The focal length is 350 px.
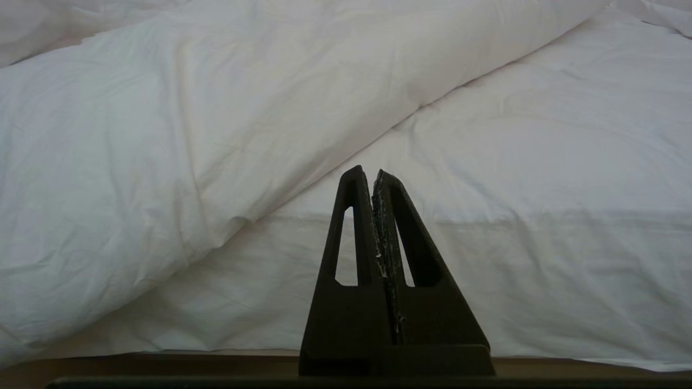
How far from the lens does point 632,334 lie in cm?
40.3

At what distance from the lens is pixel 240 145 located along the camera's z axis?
12.61 inches

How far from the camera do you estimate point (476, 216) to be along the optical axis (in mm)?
347

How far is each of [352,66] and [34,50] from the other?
0.343m

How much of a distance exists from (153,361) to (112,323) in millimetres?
74

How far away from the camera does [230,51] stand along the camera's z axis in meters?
0.394

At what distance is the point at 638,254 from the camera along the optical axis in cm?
34.9

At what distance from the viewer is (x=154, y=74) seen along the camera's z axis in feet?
1.167

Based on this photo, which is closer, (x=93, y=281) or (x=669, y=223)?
(x=93, y=281)

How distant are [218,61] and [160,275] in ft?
0.751

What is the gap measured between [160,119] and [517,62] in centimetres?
59.2

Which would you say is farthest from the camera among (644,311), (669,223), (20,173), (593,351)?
(593,351)

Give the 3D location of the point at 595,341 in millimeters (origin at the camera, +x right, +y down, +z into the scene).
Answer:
(300, 174, 415)

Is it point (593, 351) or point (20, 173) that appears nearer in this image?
point (20, 173)

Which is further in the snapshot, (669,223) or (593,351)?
(593,351)

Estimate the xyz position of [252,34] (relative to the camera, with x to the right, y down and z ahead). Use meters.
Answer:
(-0.114, -0.198, 0.427)

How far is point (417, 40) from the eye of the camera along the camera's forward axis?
416mm

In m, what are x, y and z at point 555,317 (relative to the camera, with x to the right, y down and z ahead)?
(0.238, 0.137, 0.392)

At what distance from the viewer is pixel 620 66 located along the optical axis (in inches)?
24.23

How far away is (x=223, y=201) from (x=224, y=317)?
182mm

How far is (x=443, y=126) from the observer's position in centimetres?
42.9

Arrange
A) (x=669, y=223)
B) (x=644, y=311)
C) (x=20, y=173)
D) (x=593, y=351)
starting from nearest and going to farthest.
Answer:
1. (x=20, y=173)
2. (x=669, y=223)
3. (x=644, y=311)
4. (x=593, y=351)

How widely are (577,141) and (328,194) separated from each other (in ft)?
0.965
